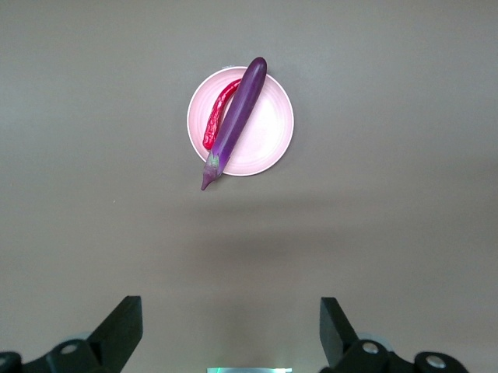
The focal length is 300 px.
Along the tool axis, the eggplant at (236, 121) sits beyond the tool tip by 38 cm.
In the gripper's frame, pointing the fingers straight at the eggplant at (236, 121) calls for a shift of 2 cm to the left and 15 cm up.
